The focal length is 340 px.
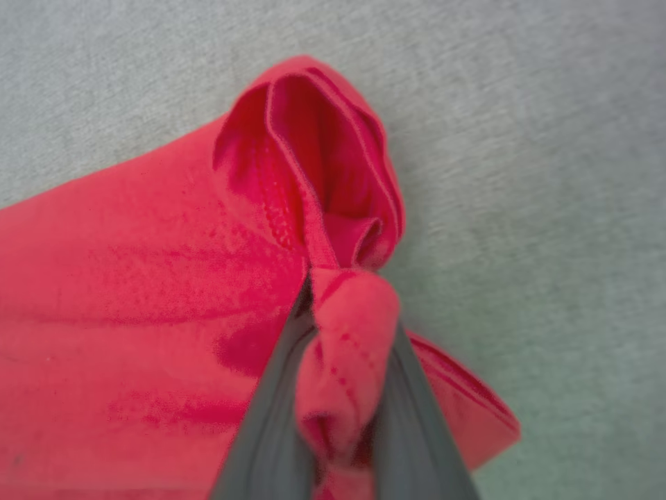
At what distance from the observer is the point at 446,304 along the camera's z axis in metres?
0.099

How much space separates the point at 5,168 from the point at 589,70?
0.759ft

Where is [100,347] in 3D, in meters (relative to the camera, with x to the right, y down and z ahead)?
(-0.090, 0.038, 0.132)

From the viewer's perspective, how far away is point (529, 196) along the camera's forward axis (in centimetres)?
9.3

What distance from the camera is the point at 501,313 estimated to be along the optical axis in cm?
9.5

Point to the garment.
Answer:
(104, 313)

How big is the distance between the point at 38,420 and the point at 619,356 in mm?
214

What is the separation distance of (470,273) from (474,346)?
0.068ft

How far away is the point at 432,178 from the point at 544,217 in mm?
32

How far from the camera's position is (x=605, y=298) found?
88 mm

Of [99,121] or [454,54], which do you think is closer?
[454,54]

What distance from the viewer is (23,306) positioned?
0.142 metres

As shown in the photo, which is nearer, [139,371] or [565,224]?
[565,224]

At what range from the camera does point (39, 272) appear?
13.8 cm

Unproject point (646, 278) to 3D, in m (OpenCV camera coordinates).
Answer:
(0.082, 0.008, 0.085)

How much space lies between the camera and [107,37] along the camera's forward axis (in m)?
0.141

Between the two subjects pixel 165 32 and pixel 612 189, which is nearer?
pixel 612 189

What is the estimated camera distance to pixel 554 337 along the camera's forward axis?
0.091 meters
